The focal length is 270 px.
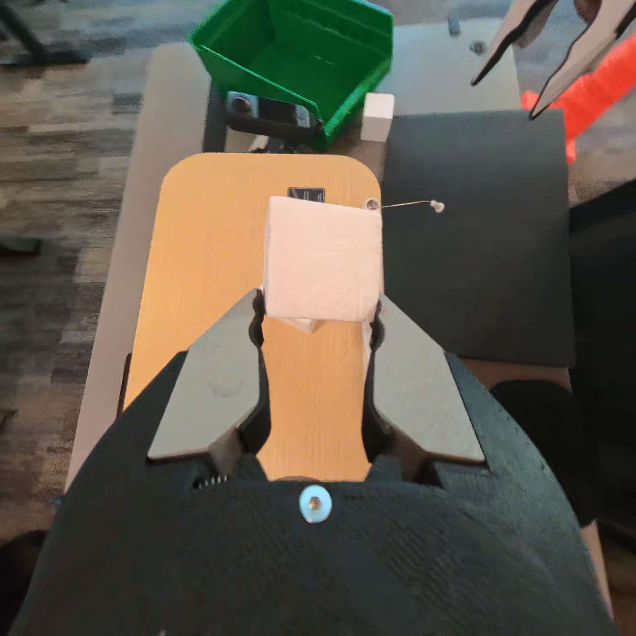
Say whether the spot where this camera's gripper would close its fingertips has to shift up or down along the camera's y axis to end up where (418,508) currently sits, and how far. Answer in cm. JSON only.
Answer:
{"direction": "down", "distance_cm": 5.0}

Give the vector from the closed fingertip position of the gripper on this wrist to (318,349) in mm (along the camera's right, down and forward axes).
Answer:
(1, 44, 98)

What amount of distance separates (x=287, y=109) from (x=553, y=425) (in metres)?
0.56

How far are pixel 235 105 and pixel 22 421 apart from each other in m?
1.72

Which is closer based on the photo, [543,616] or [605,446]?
[543,616]

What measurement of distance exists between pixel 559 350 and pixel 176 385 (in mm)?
490

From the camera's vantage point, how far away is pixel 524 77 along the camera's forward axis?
1446 mm

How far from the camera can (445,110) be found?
0.51 metres

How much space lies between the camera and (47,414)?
1.23m

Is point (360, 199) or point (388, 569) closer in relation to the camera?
point (388, 569)

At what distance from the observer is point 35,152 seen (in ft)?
5.14

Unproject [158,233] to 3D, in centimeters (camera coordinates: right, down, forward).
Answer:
(-16.5, -8.8, 27.5)

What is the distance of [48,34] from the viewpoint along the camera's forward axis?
1.77m

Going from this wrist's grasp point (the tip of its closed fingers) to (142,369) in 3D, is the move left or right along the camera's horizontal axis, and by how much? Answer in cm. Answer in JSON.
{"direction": "left", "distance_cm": 16.2}

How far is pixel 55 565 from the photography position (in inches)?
1.79

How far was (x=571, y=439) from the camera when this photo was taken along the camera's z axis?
0.36 meters

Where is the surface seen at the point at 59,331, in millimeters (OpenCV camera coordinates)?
(-1277, 66, 1318)

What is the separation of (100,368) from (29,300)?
145.1 centimetres

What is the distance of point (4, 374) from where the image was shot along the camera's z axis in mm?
1289

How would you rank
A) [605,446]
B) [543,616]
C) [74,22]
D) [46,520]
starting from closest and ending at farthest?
1. [543,616]
2. [605,446]
3. [46,520]
4. [74,22]

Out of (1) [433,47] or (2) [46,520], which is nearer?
(1) [433,47]

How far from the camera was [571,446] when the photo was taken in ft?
1.17

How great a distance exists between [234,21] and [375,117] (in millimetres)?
331

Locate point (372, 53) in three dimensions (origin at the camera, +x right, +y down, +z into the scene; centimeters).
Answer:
(9.9, -48.1, 48.5)

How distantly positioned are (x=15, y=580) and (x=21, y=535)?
145mm

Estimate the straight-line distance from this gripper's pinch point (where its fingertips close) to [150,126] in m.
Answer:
0.66

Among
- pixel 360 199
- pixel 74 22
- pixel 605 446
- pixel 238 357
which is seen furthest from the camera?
pixel 74 22
